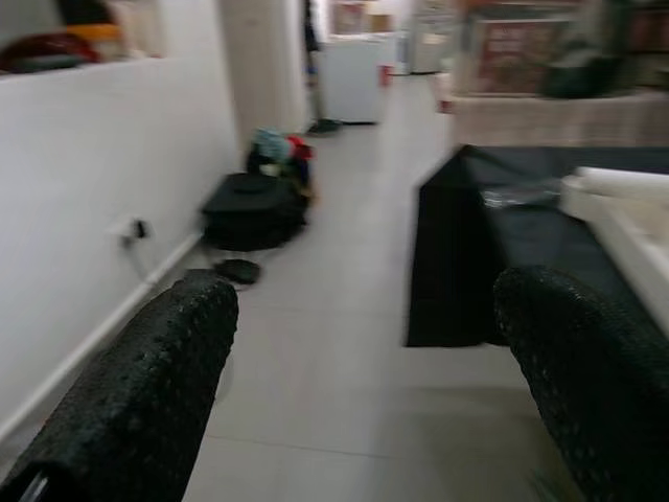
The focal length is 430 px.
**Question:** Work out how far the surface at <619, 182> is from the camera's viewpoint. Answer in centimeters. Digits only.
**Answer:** 38.5

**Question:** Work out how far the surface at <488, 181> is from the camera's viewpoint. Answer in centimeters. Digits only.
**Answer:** 54.5

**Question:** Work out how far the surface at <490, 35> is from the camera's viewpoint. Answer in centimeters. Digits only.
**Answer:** 101.7

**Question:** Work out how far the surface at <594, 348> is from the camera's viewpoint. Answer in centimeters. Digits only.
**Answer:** 7.0

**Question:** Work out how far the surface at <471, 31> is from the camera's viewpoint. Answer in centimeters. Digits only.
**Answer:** 102.7

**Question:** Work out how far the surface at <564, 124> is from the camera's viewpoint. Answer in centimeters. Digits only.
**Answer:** 104.4

